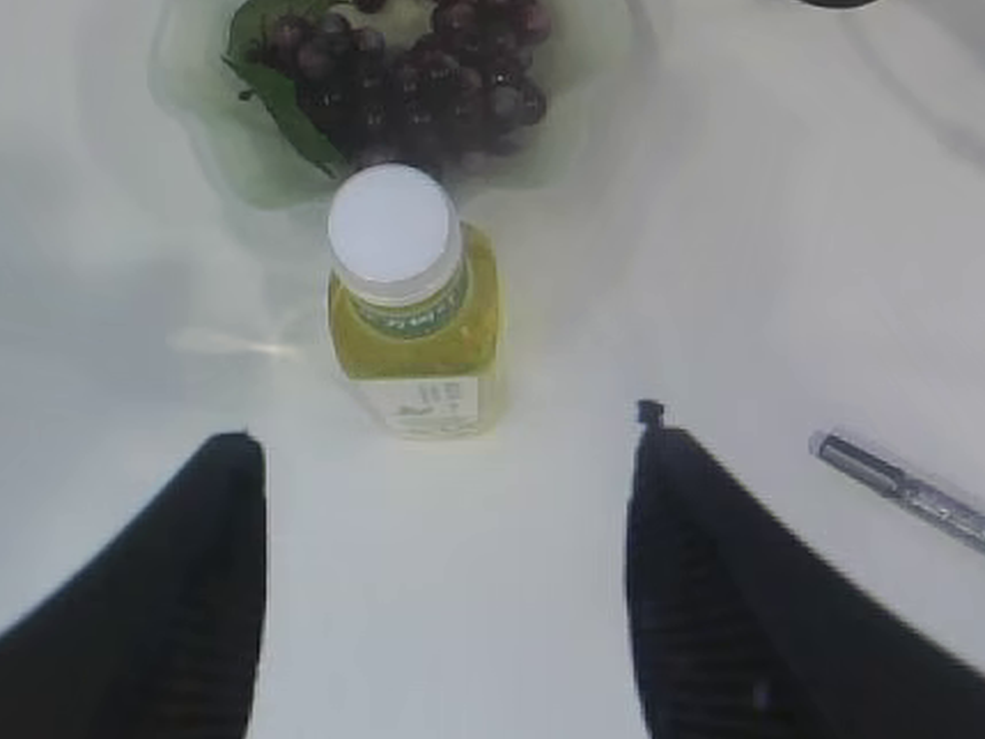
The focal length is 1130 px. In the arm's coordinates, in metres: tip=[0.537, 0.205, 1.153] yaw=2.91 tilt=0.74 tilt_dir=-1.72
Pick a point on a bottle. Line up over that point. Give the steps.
Bottle: at (414, 281)
Spot straight below the gripper: (497, 624)
Offset right in the image ~ -0.021 m
Offset up in the image ~ 0.088 m
Image right, in the arm's axes = (cos(yaw), sin(yaw)) = (cos(2.91), sin(2.91)) = (-0.973, 0.230)
Image up, in the arm's axes = (-sin(yaw), cos(yaw)) = (-0.230, -0.973)
Move = offset right * image right + offset up * image up = -0.021 * (-0.973, 0.230) + 0.088 * (-0.230, -0.973) = (0.000, -0.090) m
Goal = tip + move = (0.537, 0.205) + (0.000, -0.090) = (0.537, 0.115) m
Distance to move = sqrt(0.000**2 + (-0.090)**2) = 0.090 m
Lined up before the move (within 0.02 m)? 0.090 >= 0.02, so no
